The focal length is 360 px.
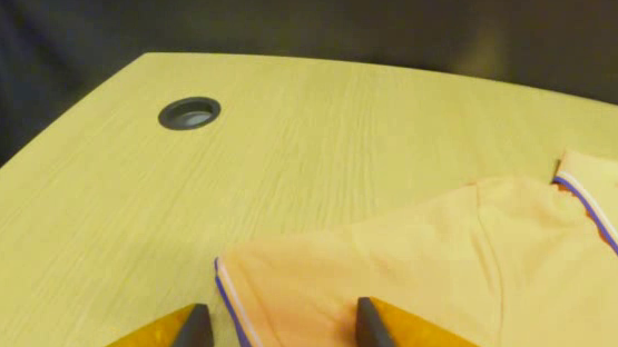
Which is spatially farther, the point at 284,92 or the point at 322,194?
the point at 284,92

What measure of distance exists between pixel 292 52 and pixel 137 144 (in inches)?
8.76

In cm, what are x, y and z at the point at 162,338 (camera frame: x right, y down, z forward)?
(-5.1, 6.8, 10.7)

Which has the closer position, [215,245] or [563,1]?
[215,245]

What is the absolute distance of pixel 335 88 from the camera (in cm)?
31.3

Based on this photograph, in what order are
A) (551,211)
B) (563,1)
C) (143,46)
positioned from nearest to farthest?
(551,211) < (563,1) < (143,46)

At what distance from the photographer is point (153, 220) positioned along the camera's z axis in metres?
0.19

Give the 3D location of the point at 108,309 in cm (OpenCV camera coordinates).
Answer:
(-9.3, 7.6, 13.9)

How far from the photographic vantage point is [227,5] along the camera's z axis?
1.169ft

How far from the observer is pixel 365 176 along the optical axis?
22.1 cm

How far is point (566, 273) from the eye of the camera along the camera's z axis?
0.15 meters

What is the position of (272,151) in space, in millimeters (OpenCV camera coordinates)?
(-25, -17, 240)

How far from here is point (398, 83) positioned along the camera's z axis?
0.32 meters

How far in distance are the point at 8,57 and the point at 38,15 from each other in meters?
0.14

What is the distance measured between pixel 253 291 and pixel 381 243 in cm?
7.1

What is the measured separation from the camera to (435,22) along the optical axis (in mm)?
321

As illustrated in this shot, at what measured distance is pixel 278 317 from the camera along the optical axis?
140mm

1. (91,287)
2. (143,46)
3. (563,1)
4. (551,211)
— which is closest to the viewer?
(91,287)

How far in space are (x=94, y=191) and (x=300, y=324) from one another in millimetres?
162

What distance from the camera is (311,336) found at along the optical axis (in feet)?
0.44

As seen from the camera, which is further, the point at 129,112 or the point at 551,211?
the point at 129,112

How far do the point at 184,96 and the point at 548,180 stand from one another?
314 mm

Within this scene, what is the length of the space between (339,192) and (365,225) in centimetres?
3.0
